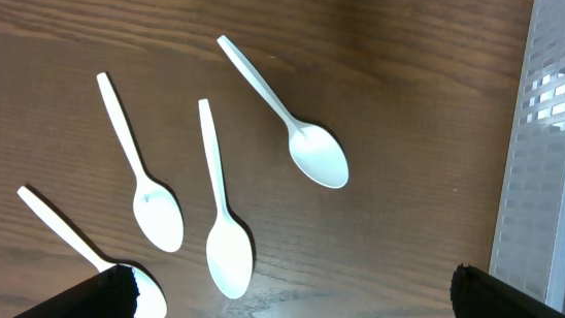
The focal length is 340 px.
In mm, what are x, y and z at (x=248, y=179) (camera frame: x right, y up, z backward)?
(-29, -17, -288)

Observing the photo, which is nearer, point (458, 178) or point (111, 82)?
point (458, 178)

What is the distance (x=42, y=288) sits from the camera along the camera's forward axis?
0.29m

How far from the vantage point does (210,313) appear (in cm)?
28.1

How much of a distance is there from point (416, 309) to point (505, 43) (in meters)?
0.24

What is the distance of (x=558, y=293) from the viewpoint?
19.0cm

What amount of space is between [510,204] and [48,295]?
39.1 centimetres

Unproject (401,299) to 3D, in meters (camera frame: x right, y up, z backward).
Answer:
(0.099, -0.117, -0.273)

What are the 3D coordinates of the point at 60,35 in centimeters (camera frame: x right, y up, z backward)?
(-20.1, 11.1, -30.7)

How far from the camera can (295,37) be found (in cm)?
29.5

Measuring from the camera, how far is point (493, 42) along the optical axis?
0.29 m

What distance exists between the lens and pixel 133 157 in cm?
29.4

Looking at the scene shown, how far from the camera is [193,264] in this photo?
28.5cm

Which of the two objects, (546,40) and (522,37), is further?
(522,37)

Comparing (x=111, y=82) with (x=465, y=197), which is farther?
(x=111, y=82)

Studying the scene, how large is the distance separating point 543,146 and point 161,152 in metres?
0.29

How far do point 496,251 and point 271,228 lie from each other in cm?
18.4

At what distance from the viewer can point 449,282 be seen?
0.27 meters

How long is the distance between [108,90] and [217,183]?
12.8cm

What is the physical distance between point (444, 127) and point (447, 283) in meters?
0.13

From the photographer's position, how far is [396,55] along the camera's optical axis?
0.948ft
